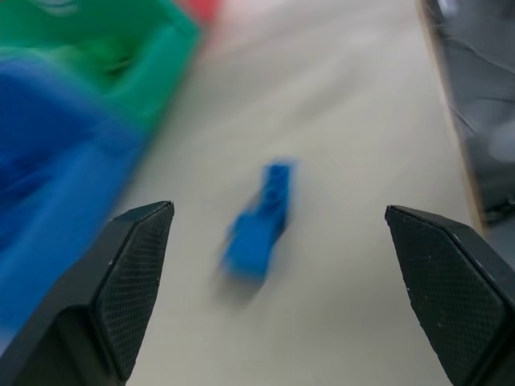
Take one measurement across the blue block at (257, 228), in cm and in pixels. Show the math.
Physical size: about 7.1 cm
Edges: (239, 276), (283, 163)
Size in the image = sqrt((283 - 239)^2 + (276 - 163)^2) = 121 px
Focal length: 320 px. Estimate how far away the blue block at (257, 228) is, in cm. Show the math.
Distance = focal length * physical size / size in the image = 320 * 7.1 / 121 = 18.8 cm
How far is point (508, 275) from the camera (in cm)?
6.2
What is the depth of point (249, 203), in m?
0.186
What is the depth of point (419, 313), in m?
0.081
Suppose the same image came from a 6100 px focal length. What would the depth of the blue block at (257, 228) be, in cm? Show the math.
Distance = focal length * physical size / size in the image = 6100 * 7.1 / 121 = 357.9 cm
